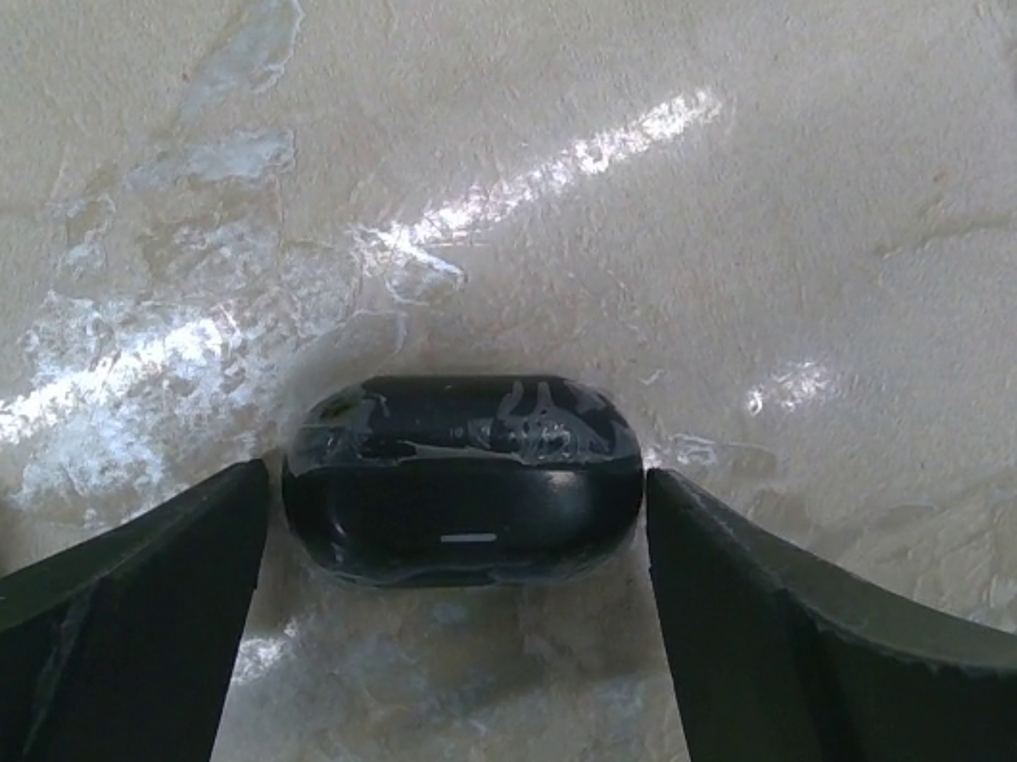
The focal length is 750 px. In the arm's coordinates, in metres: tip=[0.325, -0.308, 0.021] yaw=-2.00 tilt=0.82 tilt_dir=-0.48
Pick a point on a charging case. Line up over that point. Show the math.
Charging case: at (465, 476)
Going straight down, the gripper lands at: (454, 480)
Error right in the image ≈ 0.001 m
Error up in the image ≈ 0.004 m
Image right, in the arm's axes = (cos(yaw), sin(yaw)) = (cos(-2.00), sin(-2.00)) = (-0.416, -0.909)
Image up, in the arm's axes = (-sin(yaw), cos(yaw)) = (0.909, -0.416)
Move = error right × image right + error up × image up = 0.001 × (-0.416, -0.909) + 0.004 × (0.909, -0.416) = (0.003, -0.003) m
Target = tip + move = (0.325, -0.308) + (0.003, -0.003) = (0.328, -0.311) m
Length of the move = √(0.003² + (-0.003)²) = 0.004 m
Lined up before the move (within 0.02 m)? 0.004 < 0.02, so yes
